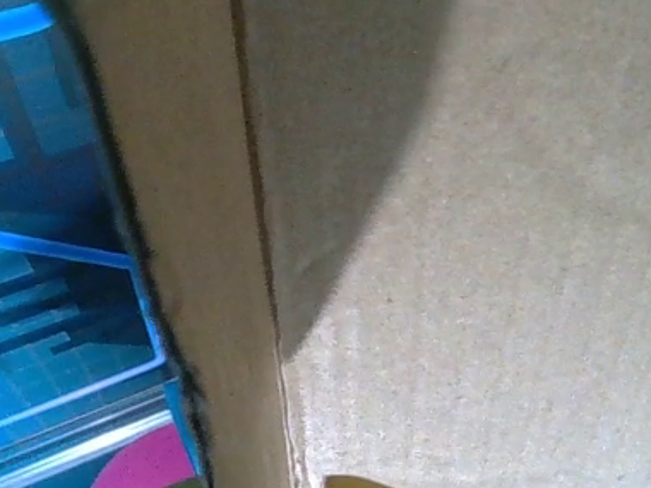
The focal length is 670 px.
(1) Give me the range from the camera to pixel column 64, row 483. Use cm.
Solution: ~75.3 centimetres.
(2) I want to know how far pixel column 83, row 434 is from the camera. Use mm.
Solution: ~754 millimetres.
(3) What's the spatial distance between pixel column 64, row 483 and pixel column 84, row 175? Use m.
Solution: ~0.463 metres.
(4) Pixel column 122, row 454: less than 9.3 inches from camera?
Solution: No.
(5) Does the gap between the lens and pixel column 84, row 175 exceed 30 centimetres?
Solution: Yes.
